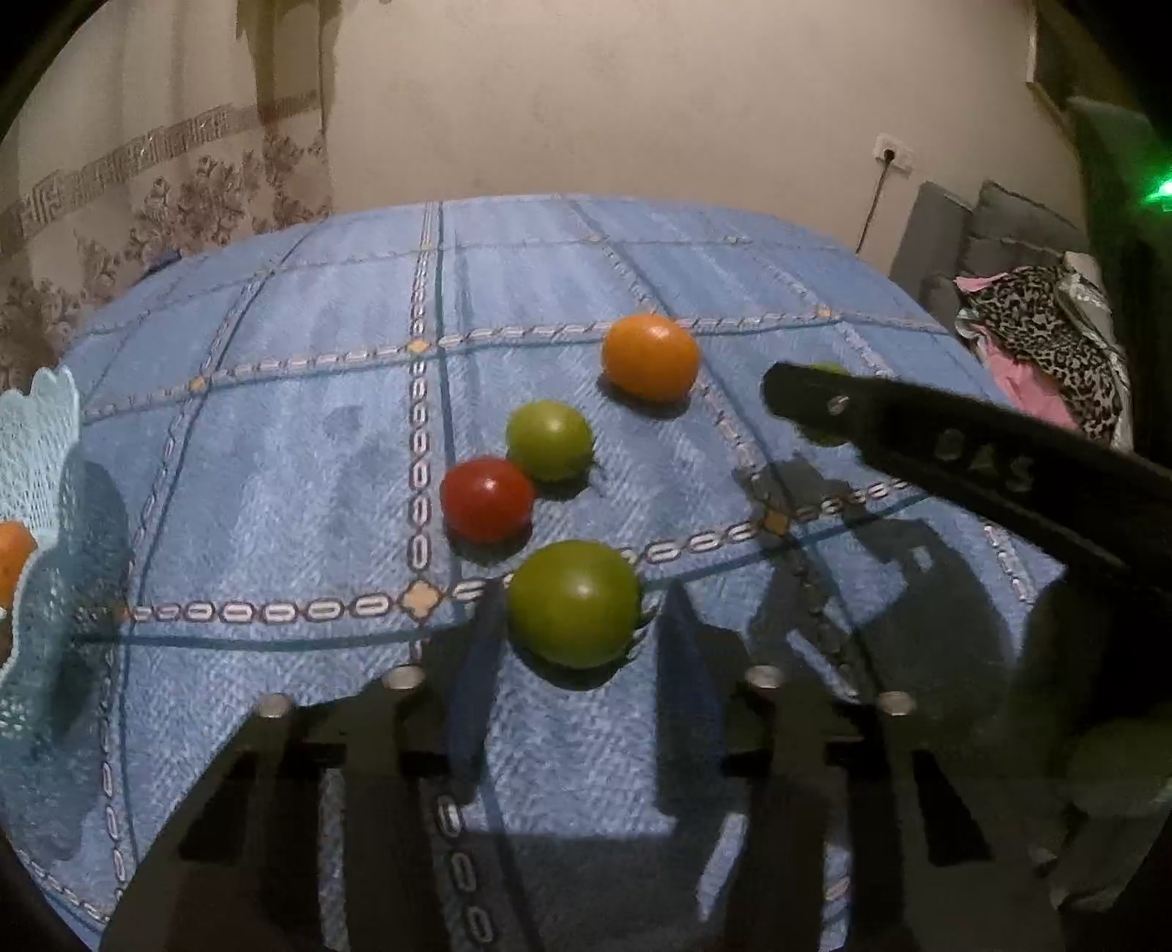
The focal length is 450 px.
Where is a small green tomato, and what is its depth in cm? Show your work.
Position in the image: (551, 439)
Opposite edges: (506, 443), (595, 443)
Span in pixels = 595 - 506 = 89 px
Physical span ≈ 3.0 cm
Distance from the camera = focal length * physical span / span in pixels = 450 * 3.0 / 89 = 15.2 cm
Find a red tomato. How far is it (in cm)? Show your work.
Position in the image: (486, 498)
Opposite edges: (442, 511), (536, 492)
Span in pixels = sqrt((536 - 442)^2 + (511 - 492)^2) = 96 px
Physical span ≈ 2.9 cm
Distance from the camera = focal length * physical span / span in pixels = 450 * 2.9 / 96 = 13.6 cm
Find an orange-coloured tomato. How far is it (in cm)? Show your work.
Position in the image: (650, 357)
Opposite edges: (602, 343), (698, 375)
Span in pixels = sqrt((698 - 602)^2 + (375 - 343)^2) = 101 px
Physical span ≈ 4.2 cm
Distance from the camera = focal length * physical span / span in pixels = 450 * 4.2 / 101 = 18.7 cm
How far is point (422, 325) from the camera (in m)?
0.215
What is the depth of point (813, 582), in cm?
14.2
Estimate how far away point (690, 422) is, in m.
0.187
